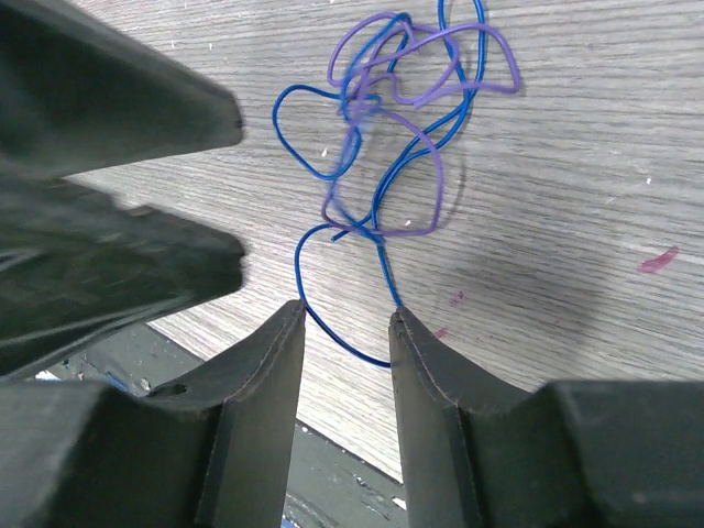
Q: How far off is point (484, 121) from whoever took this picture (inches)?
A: 5.5 in.
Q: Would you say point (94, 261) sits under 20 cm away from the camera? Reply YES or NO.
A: YES.
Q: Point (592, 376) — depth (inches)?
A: 5.1 in.
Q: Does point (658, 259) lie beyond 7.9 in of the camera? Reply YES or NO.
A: NO.
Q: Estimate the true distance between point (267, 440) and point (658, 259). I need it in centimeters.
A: 11.2 cm.
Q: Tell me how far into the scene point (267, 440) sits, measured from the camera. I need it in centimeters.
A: 8.7 cm.
